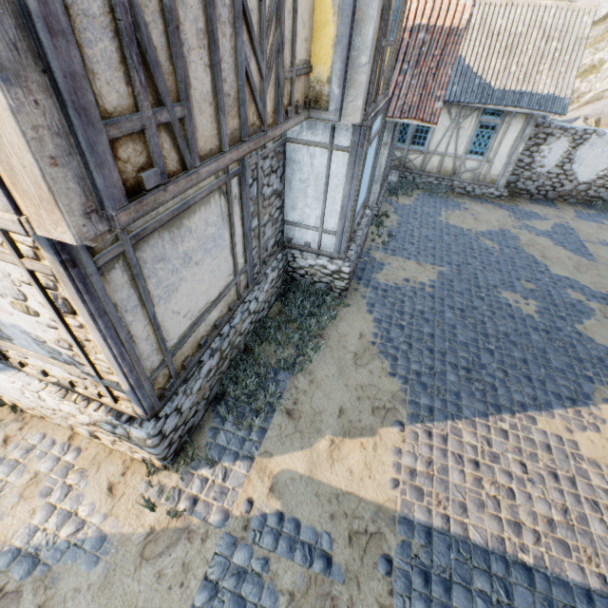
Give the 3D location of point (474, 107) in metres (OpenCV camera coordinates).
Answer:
(6.83, -7.85, 12.17)

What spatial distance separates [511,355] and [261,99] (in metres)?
7.08

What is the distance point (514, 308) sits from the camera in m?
8.09

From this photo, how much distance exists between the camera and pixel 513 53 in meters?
11.5

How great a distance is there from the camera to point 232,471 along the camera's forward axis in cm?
468

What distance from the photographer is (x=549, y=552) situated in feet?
13.8

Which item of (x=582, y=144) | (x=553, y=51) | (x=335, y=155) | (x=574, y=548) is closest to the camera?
(x=574, y=548)

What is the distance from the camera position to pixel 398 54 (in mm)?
9078

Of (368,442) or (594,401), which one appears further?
(594,401)

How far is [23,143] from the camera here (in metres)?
1.55

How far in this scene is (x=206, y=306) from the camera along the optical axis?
190 inches

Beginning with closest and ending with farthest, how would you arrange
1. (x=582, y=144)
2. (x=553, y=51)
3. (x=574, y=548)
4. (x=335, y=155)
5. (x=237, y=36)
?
1. (x=237, y=36)
2. (x=574, y=548)
3. (x=335, y=155)
4. (x=553, y=51)
5. (x=582, y=144)

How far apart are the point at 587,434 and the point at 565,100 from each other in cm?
1220

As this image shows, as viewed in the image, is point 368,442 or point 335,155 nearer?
point 368,442

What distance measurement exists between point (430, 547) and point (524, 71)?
15544 millimetres

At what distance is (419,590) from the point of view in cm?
382

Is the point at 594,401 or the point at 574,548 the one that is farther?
the point at 594,401

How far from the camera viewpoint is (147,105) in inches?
81.0

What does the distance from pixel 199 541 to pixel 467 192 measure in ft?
51.6

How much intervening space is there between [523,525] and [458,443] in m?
1.29

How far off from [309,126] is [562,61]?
1216 cm

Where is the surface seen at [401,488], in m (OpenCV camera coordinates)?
(1.50, 2.84, 4.67)

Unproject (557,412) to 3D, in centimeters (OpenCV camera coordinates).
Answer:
(487, 209, 584)
